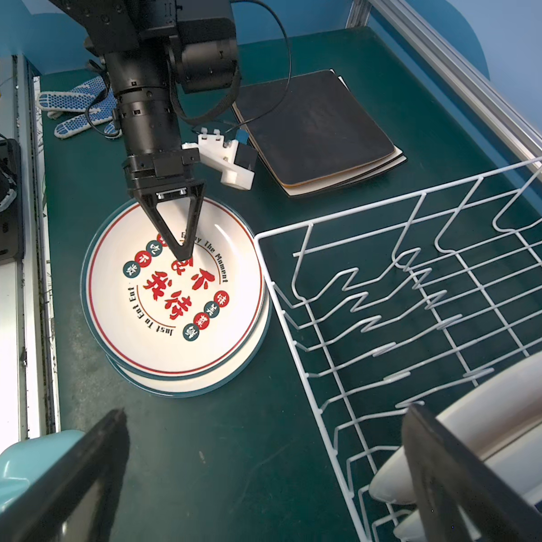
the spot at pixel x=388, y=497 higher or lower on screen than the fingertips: Lower
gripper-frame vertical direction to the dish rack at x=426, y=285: Down
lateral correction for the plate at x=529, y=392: Right
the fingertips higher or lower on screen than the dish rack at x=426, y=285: Lower
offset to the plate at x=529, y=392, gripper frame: 16.4 cm to the right, then 6.8 cm down, then 6.3 cm forward
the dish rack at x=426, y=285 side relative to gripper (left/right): Right
